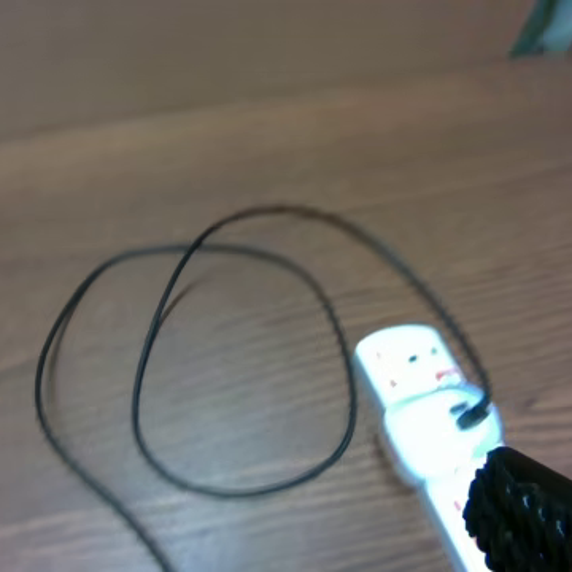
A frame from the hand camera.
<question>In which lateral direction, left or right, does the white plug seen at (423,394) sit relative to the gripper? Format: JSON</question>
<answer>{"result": "right"}</answer>
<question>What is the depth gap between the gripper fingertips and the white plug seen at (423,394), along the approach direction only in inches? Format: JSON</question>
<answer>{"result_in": 7.9}</answer>
